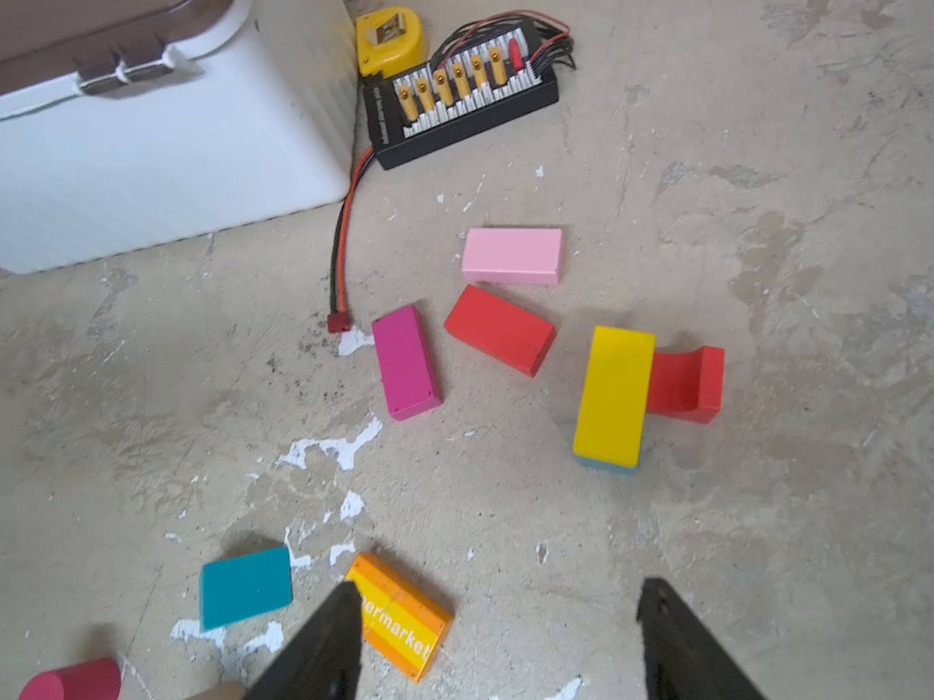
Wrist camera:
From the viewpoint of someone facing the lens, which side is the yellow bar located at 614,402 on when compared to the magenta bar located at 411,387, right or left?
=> Left
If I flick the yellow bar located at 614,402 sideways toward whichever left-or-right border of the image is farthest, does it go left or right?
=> Left
